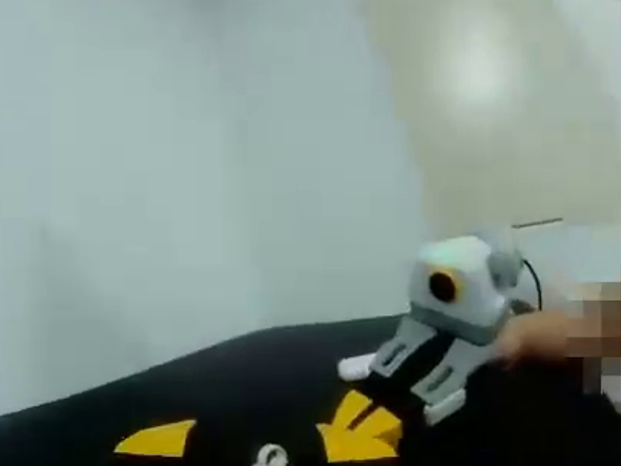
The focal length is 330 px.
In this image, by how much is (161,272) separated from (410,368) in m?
0.573

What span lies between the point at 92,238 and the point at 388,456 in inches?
24.04

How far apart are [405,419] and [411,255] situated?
0.573 m

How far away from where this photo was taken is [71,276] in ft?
1.486

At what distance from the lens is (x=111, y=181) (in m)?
0.563

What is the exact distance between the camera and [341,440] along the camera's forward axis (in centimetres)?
8.4

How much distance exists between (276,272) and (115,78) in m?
0.650

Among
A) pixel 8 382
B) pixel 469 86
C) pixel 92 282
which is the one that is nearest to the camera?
pixel 8 382

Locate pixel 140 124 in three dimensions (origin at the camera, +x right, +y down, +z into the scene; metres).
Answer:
(-0.378, -0.263, 0.648)

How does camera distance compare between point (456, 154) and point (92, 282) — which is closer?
point (92, 282)

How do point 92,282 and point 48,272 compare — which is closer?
point 48,272

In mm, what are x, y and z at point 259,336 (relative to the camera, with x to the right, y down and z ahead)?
(-121, 252, 757)

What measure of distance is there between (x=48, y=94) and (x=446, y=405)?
0.769 m

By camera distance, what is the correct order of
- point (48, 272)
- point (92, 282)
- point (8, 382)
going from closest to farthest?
point (8, 382)
point (48, 272)
point (92, 282)

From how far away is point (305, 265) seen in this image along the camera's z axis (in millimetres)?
830

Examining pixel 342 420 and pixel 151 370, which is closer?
pixel 342 420

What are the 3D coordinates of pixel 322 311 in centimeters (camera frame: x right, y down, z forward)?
(3.4, 19.9, 81.0)

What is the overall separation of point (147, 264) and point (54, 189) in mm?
252

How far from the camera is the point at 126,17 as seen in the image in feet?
2.090

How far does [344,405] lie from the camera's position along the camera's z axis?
0.645 feet

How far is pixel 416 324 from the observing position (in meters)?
0.244

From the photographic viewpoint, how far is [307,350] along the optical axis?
0.535 m

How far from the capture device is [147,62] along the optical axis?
2.255 ft
